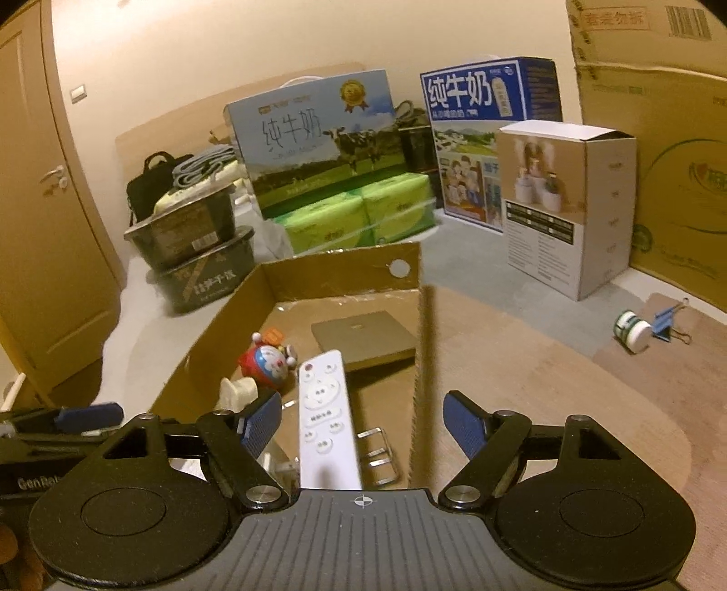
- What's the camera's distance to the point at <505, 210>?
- ~385 millimetres
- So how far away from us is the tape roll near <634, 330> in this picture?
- ~236 millimetres
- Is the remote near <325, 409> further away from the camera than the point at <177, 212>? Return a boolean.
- false
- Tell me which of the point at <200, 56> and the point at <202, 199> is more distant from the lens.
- the point at <200, 56>
